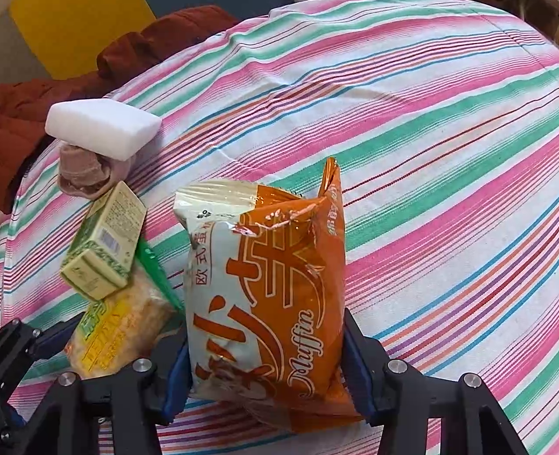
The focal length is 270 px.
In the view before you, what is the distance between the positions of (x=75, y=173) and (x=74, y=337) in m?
0.105

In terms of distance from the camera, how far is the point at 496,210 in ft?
0.399

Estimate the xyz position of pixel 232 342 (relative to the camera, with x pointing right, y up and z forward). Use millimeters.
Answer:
(-14, -34, 75)

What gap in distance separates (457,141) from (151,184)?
0.696 ft

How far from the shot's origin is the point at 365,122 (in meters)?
0.159

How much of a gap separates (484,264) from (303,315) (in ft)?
0.362

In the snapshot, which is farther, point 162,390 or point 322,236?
point 322,236

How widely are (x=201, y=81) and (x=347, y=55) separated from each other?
0.423 ft

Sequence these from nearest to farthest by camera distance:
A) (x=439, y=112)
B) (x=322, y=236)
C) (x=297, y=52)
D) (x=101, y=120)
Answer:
(x=322, y=236)
(x=101, y=120)
(x=439, y=112)
(x=297, y=52)

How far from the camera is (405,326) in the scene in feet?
0.377

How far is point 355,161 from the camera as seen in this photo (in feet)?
0.495

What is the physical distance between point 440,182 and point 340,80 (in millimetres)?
103

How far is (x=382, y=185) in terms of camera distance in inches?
5.60

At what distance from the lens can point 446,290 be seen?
0.116m

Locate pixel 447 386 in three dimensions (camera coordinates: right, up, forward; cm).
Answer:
(5.3, -4.8, 6.1)

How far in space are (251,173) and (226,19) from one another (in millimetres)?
276

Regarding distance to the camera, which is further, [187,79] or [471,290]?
[187,79]

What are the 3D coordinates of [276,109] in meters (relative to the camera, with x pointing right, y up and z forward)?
(-0.001, 0.083, 0.177)

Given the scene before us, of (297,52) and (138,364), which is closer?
(138,364)

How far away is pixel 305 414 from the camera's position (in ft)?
0.287

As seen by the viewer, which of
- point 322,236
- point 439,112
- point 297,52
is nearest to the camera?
point 322,236

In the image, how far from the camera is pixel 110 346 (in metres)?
0.119

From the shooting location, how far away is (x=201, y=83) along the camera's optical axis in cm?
20.8
